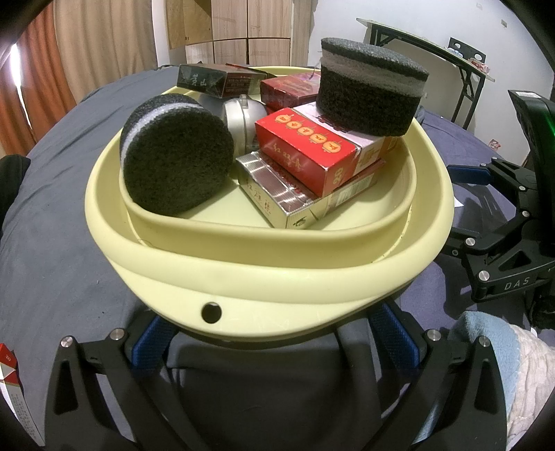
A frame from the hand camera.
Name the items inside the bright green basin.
The basin is pale yellow, not green, and it holds small boxes, dark round sponge-like pieces with a light stripe, and a silvery round object.
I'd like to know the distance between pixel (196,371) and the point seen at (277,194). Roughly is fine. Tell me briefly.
About 4 in, straight-line.
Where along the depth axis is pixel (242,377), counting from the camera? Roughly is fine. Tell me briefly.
The camera is 4 in from pixel (242,377).
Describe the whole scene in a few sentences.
A pale yellow basin filled with red and brown boxes and dark, striped, sponge-like cylinders rests on a surface covered with dark cloth. Black gripper fingers with blue parts reach in from the bottom edge, and another black mechanical gripper is on the right. Curtains and a white wall with a narrow dark-legged table are in the background.
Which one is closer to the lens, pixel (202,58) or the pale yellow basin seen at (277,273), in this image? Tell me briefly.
The pale yellow basin seen at (277,273).
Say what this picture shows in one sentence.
A pale yellow basin holding small boxes and dark round sponge-like objects sits on a dark cloth-covered surface, with black gripper parts around it.
